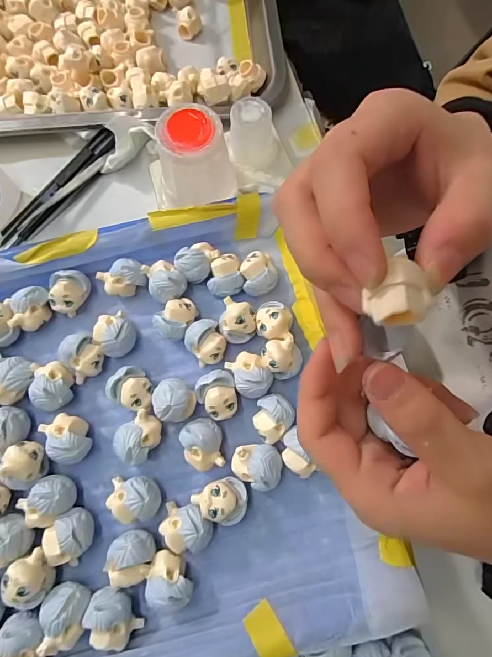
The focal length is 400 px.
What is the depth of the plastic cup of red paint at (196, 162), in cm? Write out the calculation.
Endpoints: (182, 106), (202, 205)
Real size ~ 6.5 cm
Apparent size = sqrt((202 - 182)**2 + (205 - 106)**2) = 101 px
Depth = focal length * real size / apparent size = 400 * 6.5 / 101 = 25.7 cm
